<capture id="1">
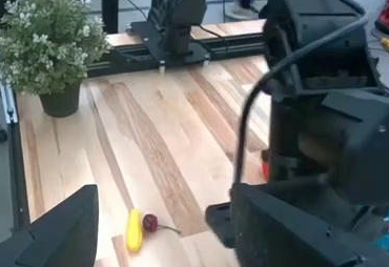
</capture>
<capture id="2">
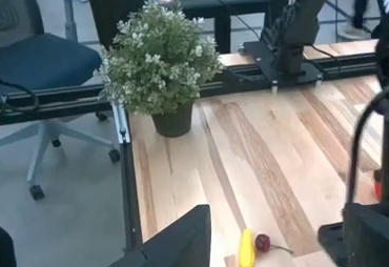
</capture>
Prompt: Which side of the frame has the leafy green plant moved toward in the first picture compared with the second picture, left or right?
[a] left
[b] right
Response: [a] left

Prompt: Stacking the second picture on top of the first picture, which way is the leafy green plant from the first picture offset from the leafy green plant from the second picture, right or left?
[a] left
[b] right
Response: [a] left

